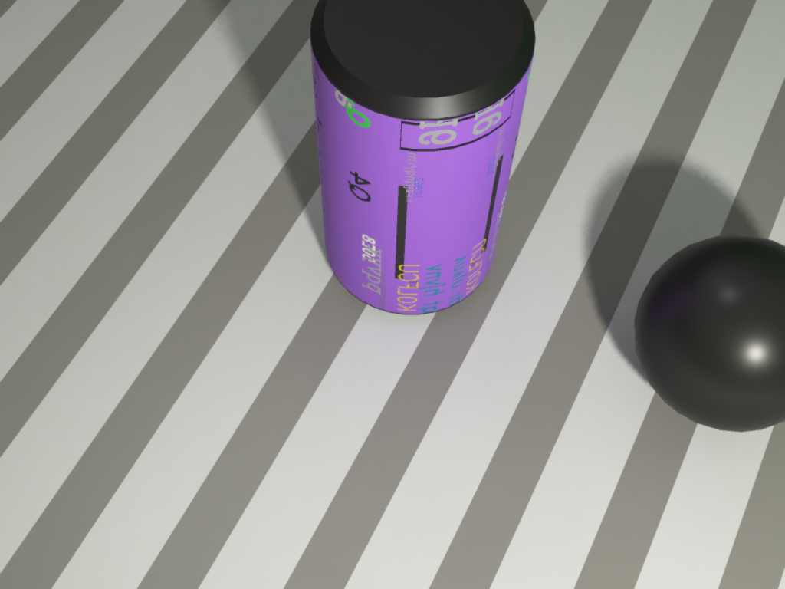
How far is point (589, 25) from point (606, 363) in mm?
169

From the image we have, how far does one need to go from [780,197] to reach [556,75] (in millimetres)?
107

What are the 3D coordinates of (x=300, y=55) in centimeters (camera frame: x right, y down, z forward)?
(-4.1, -10.5, 45.2)

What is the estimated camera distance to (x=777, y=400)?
1.062ft

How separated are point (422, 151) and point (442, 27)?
0.118 ft

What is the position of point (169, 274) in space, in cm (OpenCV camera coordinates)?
(-8.6, -0.8, 39.5)

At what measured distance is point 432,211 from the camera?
1.066ft

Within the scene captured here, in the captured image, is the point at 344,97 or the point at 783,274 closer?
the point at 344,97

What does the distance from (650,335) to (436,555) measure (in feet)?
0.334

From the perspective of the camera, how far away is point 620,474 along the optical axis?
1.178ft

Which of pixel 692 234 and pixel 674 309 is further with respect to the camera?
pixel 692 234

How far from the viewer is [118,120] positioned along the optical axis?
43.2 centimetres

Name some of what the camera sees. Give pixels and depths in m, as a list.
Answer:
- ball (717, 332): 0.320 m

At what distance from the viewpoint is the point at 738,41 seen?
460 mm

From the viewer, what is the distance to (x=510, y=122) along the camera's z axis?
308 millimetres

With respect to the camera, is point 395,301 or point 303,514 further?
point 395,301

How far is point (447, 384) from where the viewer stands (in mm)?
375

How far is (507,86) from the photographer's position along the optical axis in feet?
0.952
